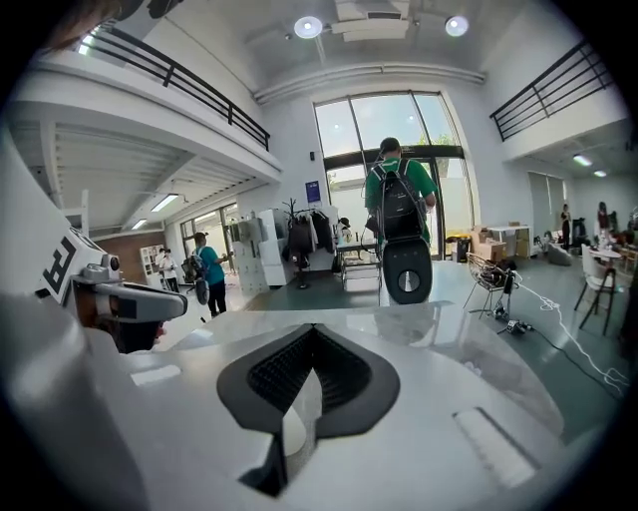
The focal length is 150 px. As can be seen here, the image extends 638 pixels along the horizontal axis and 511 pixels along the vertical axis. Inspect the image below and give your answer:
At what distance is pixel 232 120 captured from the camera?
1971 mm

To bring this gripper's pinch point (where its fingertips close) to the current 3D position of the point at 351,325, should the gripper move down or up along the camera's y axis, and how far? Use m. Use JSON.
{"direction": "down", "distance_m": 0.227}

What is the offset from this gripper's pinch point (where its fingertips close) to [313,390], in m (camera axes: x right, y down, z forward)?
(0.000, 0.284, 0.179)

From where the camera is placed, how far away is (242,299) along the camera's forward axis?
10.228ft

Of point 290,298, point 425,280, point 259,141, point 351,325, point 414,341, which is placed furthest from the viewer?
point 259,141

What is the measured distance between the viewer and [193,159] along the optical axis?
1.60m

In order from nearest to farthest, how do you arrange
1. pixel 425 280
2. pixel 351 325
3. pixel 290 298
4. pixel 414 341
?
1. pixel 414 341
2. pixel 351 325
3. pixel 425 280
4. pixel 290 298

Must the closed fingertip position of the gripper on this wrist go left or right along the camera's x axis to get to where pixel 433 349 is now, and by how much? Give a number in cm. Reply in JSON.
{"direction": "right", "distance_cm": 33.8}

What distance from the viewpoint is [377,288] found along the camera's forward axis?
235.7 cm

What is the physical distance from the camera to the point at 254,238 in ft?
10.60

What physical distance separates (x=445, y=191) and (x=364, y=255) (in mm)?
2534

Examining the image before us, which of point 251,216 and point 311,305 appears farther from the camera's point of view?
point 251,216

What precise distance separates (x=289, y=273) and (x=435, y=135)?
189.42 inches

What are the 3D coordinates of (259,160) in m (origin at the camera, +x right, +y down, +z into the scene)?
(-1.081, -1.732, 2.532)

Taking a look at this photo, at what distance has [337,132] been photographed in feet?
10.14

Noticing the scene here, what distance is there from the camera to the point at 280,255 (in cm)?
309.6

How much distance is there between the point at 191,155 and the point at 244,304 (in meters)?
2.80

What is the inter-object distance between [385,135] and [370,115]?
668mm

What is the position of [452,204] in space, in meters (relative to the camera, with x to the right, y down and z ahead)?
(3.119, -1.072, 2.685)

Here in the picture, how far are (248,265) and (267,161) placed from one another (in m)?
2.37

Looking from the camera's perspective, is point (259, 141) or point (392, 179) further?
point (259, 141)

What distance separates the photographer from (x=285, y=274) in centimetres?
317.5

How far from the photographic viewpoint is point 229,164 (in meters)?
2.03

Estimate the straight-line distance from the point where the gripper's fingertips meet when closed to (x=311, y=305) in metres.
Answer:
2.21

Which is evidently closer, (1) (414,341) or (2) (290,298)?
(1) (414,341)

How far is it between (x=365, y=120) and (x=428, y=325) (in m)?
4.27

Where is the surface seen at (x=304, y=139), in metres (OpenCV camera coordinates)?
(-0.275, -2.626, 3.072)
